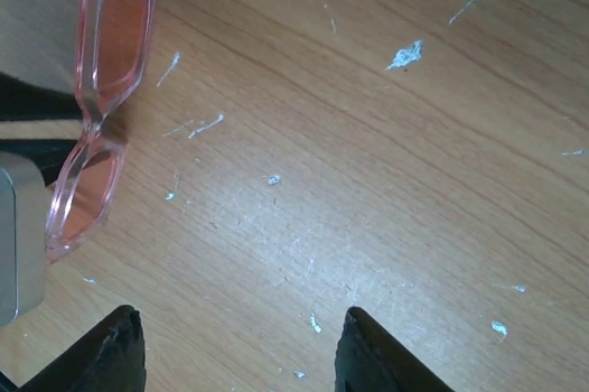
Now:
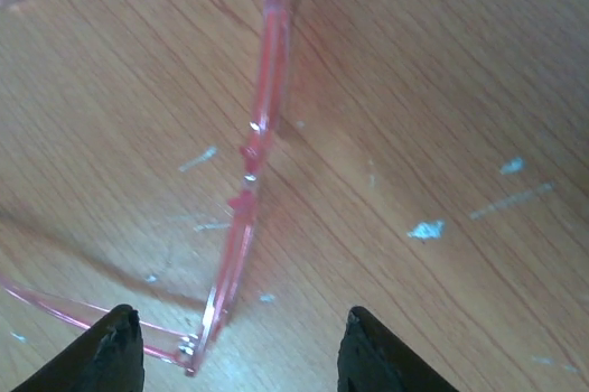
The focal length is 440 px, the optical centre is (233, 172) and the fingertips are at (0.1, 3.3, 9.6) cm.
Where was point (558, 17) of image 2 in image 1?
out of view
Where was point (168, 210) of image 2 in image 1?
[162, 128]
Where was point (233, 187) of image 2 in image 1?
[206, 84]
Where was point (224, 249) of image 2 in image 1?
[219, 146]
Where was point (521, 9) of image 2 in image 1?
out of view
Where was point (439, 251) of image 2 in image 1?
[425, 73]
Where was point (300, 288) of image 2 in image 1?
[300, 159]
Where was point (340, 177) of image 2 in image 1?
[301, 34]
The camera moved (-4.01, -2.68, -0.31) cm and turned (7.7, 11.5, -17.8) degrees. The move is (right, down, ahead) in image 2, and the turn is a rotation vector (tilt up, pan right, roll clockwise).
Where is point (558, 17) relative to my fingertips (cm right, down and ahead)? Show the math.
Same point in image 1: out of view, so can't triangulate
Depth ≈ 15.5 cm
Right of the camera ≈ 11.6 cm
Down from the camera ≈ -5.6 cm
From the fingertips = (right, down, depth) - fingertips = (11.6, -5.6, 15.5) - (0.1, 3.3, 9.6) = (11.5, -8.9, 5.9) cm
Between the fingers? no
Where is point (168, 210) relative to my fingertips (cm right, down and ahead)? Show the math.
Same point in image 1: (162, 128)
Lens distortion: small
With the camera's turn undone = (162, 128) rotated by (-7.7, -11.5, 17.8) degrees = (78, 151)
Parallax in x = 78 - 168 = -90 px
Pixels from centre = 78 - 233 = -155 px
Depth = (focal length * move right - pixels from centre * move ahead) / parallax = (440 * (-4.01) - (-155) * (-0.31)) / (-90) = (-1764.4 - 48.05) / (-90) = -1812.45 / (-90) = 20.1 cm
Right of the camera = (x - centre x) * depth / focal length = (168 - 233) * 20.1 / 440 = -3.0 cm
Down from the camera = (y - centre y) * depth / focal length = (210 - 172) * 20.1 / 440 = 1.7 cm
From the fingertips = (right, down, depth) - fingertips = (-3.0, 1.7, 20.1) - (0.1, 3.3, 9.6) = (-3.1, -1.6, 10.5) cm
Between the fingers? no
